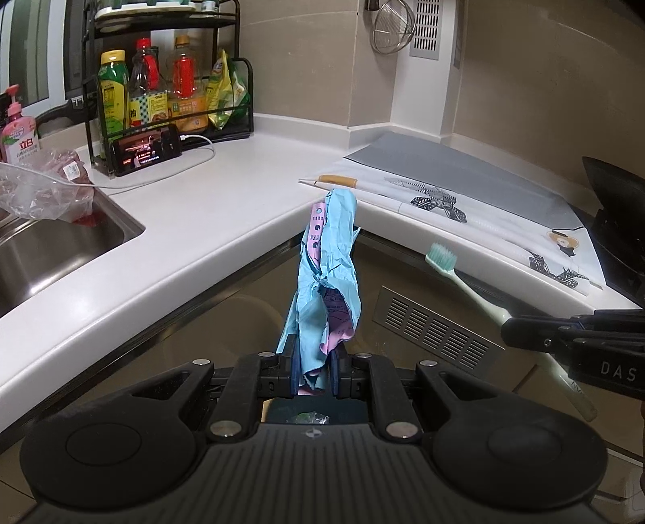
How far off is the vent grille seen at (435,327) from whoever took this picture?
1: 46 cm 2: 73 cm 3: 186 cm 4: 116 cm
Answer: 1
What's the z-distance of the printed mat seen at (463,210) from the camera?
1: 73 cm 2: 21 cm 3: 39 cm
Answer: 3
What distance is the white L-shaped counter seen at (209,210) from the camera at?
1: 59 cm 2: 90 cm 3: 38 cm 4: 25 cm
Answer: 3
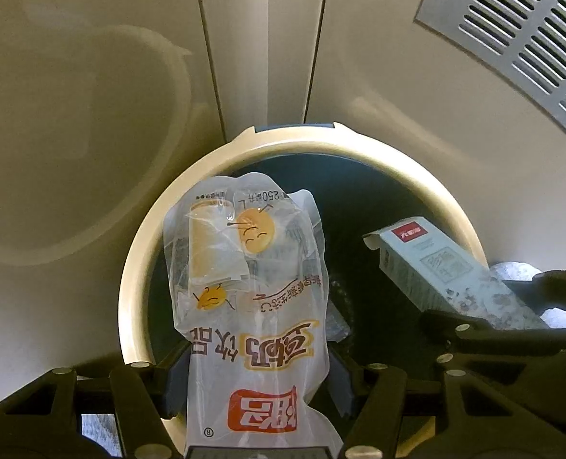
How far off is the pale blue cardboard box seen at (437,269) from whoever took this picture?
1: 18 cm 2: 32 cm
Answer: 1
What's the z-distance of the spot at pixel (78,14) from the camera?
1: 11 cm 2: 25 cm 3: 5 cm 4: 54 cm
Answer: 1
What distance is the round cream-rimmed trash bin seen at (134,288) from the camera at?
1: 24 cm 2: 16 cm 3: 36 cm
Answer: 1
